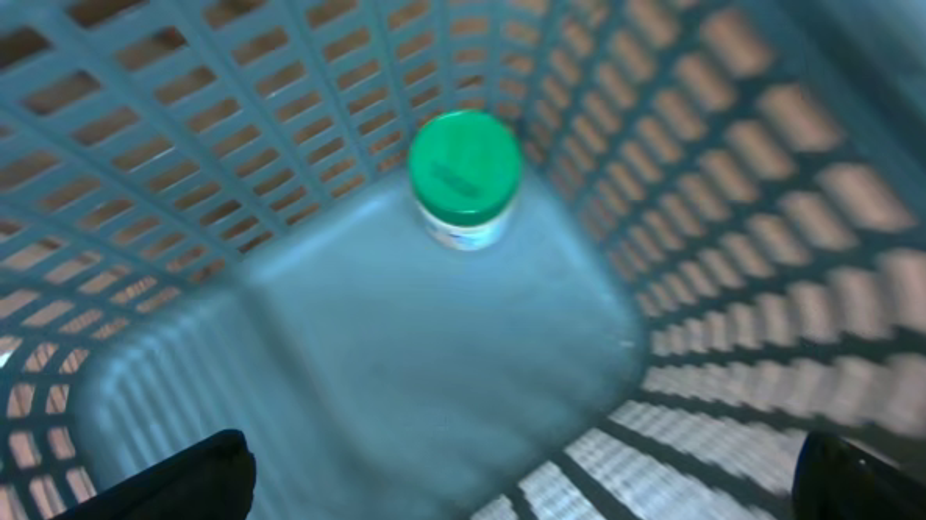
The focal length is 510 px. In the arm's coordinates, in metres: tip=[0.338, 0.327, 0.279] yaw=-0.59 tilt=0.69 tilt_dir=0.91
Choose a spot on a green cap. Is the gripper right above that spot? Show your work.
Green cap: at (463, 150)
Where the gripper would land: (477, 418)
Gap right in the image ~ -0.013 m
Gap up in the image ~ 0.155 m
Image right, in the arm's axes = (cos(yaw), sin(yaw)) = (cos(-0.59), sin(-0.59)) = (0.831, -0.556)
Image up, in the arm's axes = (-sin(yaw), cos(yaw)) = (0.556, 0.831)
Move = gap right * image right + gap up * image up = -0.013 * (0.831, -0.556) + 0.155 * (0.556, 0.831) = (0.075, 0.136) m
Target = tip + move = (0.338, 0.327) + (0.075, 0.136) = (0.413, 0.463) m
Distance to move = sqrt(0.075**2 + 0.136**2) = 0.155 m
Lined up (within 0.02 m)? 0.155 >= 0.02, so no
